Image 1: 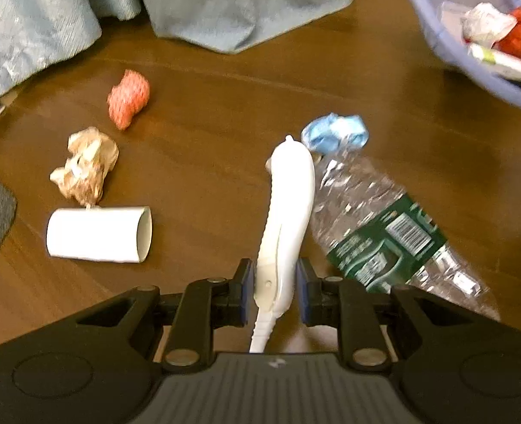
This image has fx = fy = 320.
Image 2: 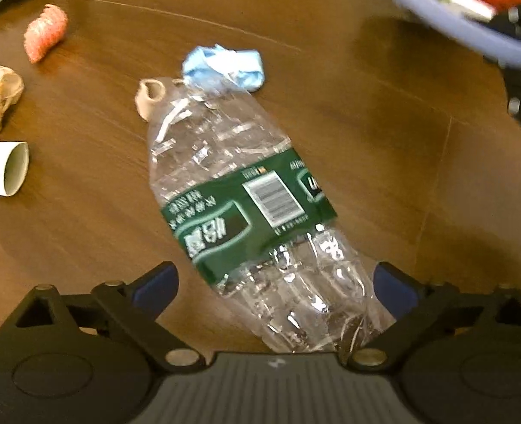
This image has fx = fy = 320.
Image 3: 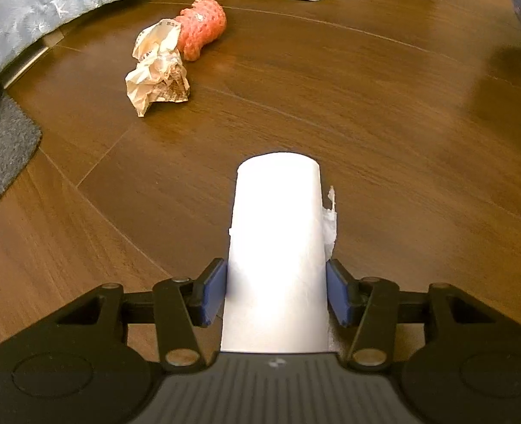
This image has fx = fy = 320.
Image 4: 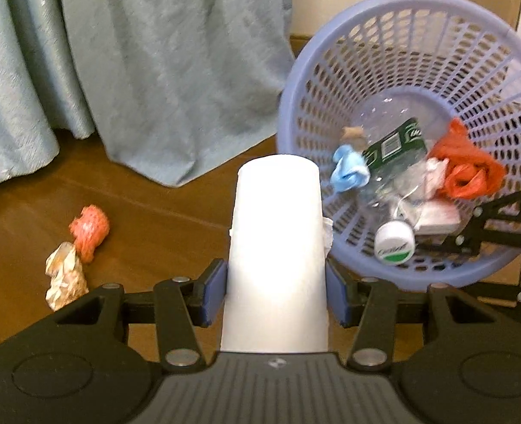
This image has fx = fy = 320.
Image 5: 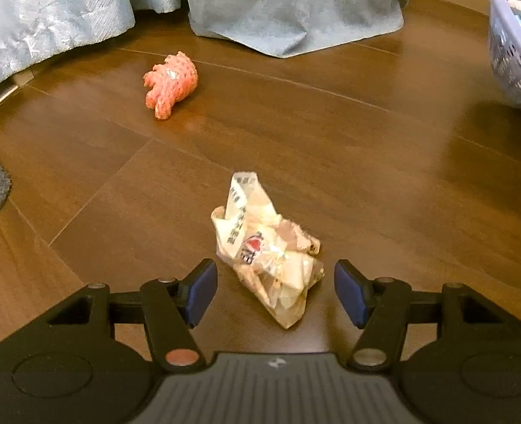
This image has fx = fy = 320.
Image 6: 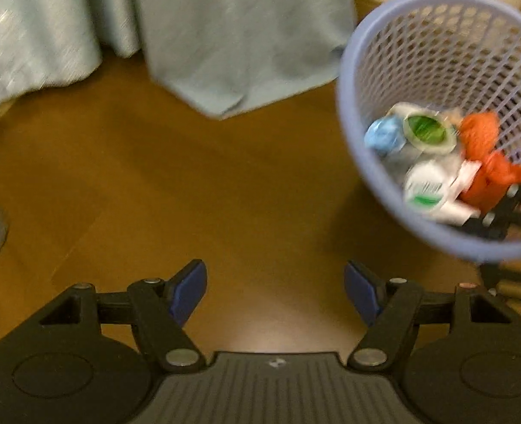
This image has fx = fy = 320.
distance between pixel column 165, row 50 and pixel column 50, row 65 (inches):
9
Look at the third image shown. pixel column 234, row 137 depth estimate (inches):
9
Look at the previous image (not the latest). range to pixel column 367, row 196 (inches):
9
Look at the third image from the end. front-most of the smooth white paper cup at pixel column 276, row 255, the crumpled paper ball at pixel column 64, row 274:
smooth white paper cup
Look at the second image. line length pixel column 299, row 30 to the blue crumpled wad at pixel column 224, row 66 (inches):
4
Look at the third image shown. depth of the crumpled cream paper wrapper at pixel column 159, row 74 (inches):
10
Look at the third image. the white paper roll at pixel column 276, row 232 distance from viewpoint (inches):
5
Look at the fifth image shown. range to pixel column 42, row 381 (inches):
2
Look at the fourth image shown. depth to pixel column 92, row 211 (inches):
15
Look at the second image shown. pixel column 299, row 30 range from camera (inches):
10
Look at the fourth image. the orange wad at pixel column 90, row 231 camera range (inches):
14
